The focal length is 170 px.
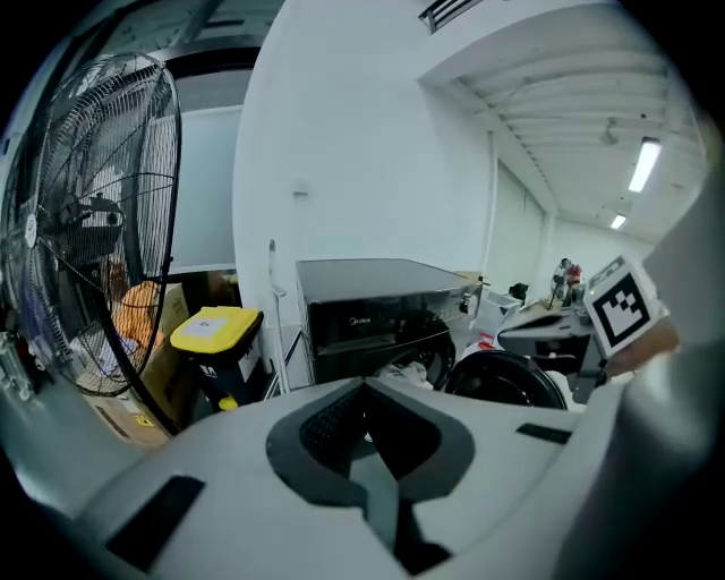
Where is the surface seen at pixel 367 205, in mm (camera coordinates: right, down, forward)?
(44, -570, 1038)

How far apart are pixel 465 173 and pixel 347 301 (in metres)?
1.839

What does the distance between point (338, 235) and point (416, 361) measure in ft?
2.750

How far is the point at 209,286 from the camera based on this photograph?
105.8cm

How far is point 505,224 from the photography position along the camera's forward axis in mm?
2178

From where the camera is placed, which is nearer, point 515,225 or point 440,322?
point 440,322

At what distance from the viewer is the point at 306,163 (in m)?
0.808

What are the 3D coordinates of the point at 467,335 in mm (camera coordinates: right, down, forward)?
(409, 163, 589)

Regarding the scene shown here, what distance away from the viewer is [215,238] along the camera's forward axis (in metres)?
0.970

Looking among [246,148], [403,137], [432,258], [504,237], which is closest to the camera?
[246,148]

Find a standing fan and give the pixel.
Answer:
(90, 216)

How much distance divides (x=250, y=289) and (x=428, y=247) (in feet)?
4.428

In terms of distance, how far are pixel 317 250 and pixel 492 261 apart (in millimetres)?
2616

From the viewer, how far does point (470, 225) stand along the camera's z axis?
5.062ft

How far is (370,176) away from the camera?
0.981 meters

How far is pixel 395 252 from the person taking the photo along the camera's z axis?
1.244 metres

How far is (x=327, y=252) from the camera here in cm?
103.2

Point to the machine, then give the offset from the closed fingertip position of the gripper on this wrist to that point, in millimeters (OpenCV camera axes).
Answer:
[374, 300], offset (20, -38, 242)

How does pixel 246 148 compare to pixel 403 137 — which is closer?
pixel 246 148
